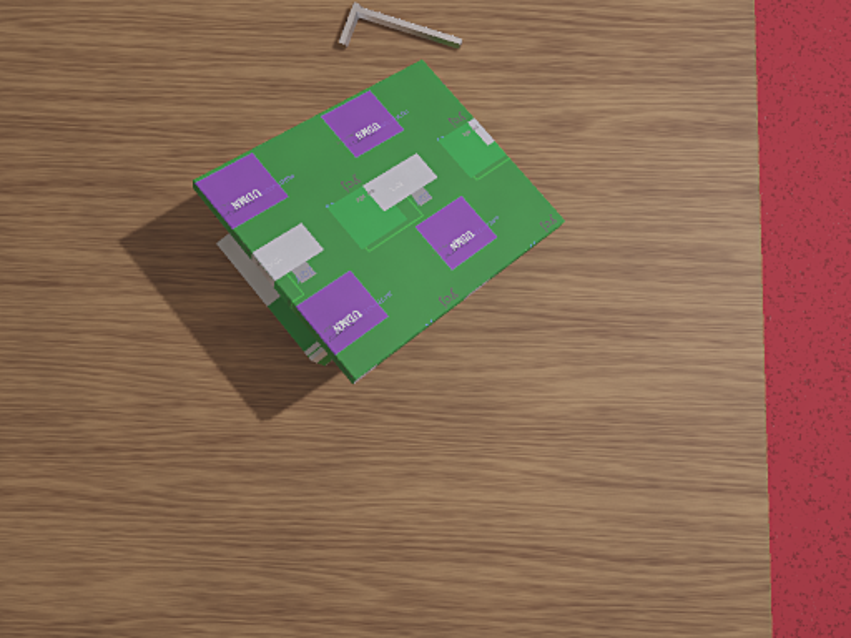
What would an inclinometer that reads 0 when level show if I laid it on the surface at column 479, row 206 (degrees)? 22°
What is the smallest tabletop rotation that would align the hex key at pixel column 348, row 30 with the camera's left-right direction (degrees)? 19°
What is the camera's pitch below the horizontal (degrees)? 83°
